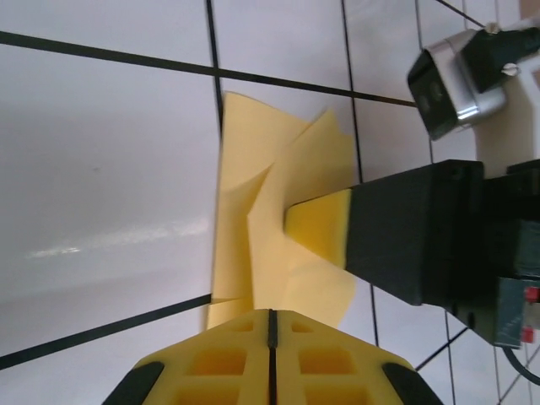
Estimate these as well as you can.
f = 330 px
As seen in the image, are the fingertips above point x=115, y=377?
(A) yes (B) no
(A)
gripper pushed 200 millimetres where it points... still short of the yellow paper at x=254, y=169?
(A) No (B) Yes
(A)
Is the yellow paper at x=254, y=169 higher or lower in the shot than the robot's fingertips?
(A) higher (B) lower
(A)
